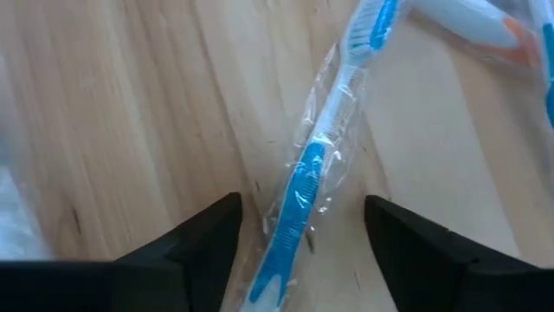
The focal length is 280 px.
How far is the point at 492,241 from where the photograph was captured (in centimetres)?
10.3

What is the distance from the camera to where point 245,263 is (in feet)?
0.312

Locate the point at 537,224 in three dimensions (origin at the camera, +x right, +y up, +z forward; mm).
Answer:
(98, -25, 104)

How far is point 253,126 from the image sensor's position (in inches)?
3.88

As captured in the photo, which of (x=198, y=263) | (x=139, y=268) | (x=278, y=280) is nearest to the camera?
(x=139, y=268)

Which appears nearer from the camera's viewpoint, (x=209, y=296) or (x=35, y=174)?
(x=209, y=296)

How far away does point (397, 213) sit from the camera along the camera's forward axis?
86 millimetres

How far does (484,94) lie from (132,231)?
0.442ft

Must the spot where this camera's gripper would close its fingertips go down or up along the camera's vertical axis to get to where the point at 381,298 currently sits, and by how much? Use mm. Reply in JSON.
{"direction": "down", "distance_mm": 31}

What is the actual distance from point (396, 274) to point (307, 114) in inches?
2.24

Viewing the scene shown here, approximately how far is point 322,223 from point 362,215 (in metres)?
0.014

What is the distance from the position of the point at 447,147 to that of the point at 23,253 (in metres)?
0.150

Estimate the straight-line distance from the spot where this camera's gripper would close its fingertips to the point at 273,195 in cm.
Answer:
1.8

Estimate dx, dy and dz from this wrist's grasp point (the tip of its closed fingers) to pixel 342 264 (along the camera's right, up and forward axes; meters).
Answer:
(0.012, -0.019, -0.012)

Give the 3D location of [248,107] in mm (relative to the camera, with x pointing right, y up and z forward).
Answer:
(-10, 18, 100)

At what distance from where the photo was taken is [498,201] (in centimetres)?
10.3

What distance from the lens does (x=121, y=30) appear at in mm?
98

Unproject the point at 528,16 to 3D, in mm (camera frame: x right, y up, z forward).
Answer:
(93, 52, 103)

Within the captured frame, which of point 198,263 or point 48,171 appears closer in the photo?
point 198,263

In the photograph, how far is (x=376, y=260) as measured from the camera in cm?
9.6

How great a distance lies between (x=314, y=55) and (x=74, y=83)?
3.30 inches

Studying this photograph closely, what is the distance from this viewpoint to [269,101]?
0.321 ft

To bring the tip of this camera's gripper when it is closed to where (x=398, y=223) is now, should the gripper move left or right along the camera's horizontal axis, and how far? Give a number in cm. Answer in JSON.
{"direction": "right", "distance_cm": 2.5}

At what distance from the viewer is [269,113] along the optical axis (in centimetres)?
9.7

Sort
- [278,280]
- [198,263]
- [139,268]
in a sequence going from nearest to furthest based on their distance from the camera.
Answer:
[139,268]
[198,263]
[278,280]

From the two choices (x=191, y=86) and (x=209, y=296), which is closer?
(x=209, y=296)
